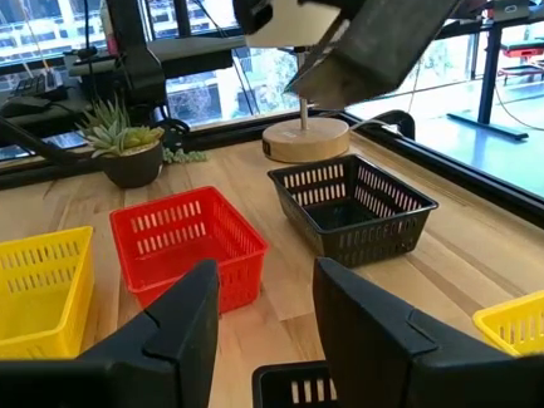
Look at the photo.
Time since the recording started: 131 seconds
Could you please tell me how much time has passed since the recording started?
131 seconds

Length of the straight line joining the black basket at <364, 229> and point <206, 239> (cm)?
17.2 cm

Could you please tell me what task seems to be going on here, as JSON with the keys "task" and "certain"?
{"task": "possibly handling or sorting items with the baskets on the table", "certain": false}

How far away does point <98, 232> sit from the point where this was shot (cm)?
48.4 cm

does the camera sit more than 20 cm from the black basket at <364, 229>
yes

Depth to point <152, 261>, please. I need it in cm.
41.8 cm

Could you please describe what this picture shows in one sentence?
A black two-fingered gripper is held over a wooden table with red, yellow and black plastic baskets, a potted succulent and a lamp with a round wooden base, near large windows.

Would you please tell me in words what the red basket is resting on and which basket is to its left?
The red basket is on the wooden table, with a yellow basket to its left.

